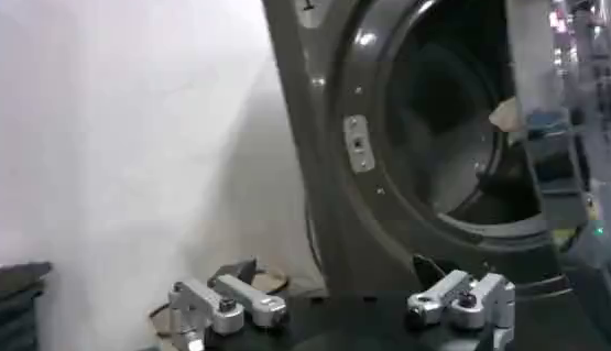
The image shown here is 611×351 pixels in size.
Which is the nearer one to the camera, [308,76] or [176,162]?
[308,76]

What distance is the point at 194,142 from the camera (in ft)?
4.498

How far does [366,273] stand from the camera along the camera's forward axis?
572mm

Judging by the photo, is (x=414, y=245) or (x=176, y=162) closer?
(x=414, y=245)

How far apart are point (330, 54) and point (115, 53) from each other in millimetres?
1099

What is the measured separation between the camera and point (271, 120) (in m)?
1.390

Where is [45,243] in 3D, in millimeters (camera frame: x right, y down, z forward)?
(-933, 246, 1341)

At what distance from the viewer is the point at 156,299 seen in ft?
4.485

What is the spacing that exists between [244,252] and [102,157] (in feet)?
2.028

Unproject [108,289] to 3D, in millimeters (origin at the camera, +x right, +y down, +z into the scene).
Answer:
(-721, 421, 1355)

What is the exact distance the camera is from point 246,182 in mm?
1385

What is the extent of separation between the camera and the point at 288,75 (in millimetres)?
578

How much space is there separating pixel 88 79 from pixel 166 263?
0.721 metres

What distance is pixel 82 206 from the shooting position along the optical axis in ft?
4.412

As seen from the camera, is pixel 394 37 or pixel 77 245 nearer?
pixel 394 37

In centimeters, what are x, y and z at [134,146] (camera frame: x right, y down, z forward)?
(-62.0, -10.4, 135.4)

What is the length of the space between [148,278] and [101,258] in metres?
0.181

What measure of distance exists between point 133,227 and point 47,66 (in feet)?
2.112

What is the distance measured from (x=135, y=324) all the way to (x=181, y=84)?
90.5 centimetres

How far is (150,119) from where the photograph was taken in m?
1.357

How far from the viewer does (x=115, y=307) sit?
1.357m
